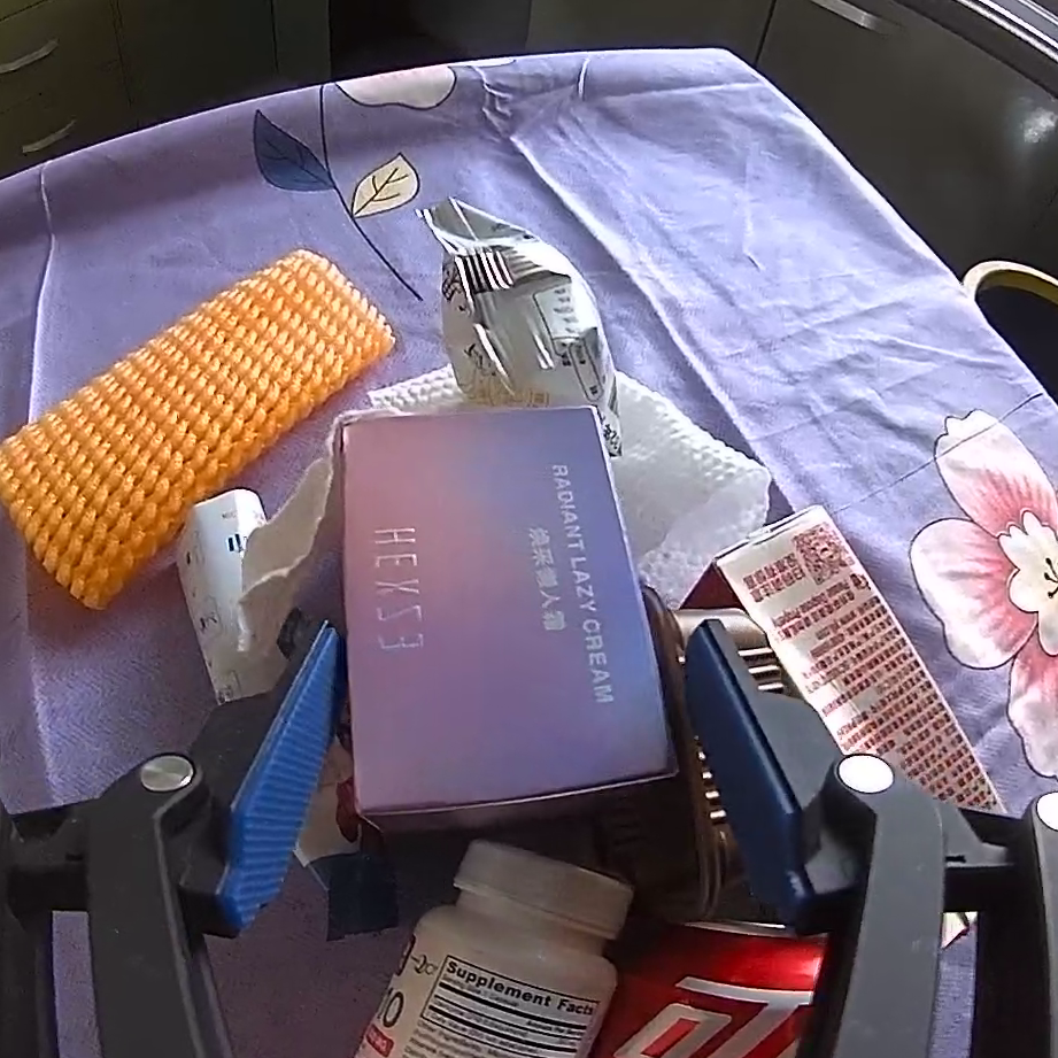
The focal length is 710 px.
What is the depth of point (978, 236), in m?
0.67
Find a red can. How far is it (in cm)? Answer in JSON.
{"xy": [707, 1014], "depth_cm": 10.1}
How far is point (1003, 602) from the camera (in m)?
0.21
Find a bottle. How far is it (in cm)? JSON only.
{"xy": [477, 1040], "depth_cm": 10.2}
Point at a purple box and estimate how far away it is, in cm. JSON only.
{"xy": [503, 677], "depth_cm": 11.1}
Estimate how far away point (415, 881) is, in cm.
14.6
